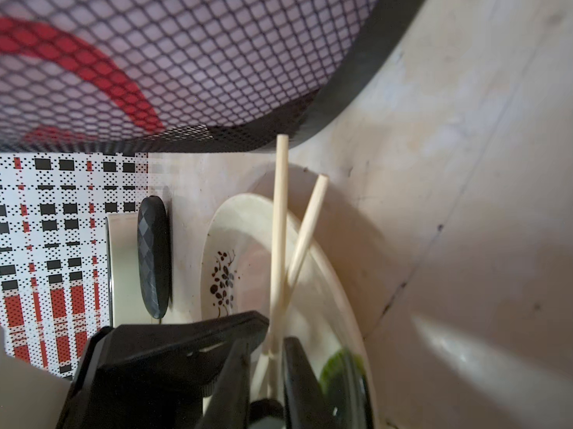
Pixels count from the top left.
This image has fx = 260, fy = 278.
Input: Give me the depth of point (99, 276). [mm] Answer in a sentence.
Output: In camera coordinates, point (99, 276) has a depth of 548 millimetres.
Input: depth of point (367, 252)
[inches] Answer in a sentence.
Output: The estimated depth of point (367, 252) from the camera is 3.8 inches.
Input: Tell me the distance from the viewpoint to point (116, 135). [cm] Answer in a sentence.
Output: Point (116, 135) has a depth from the camera of 8.9 centimetres.
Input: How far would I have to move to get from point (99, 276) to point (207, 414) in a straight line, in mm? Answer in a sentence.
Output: The actual distance between point (99, 276) and point (207, 414) is close to 634 millimetres.
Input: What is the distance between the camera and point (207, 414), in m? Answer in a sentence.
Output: The distance from the camera to point (207, 414) is 0.064 metres.
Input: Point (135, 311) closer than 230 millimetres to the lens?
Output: No
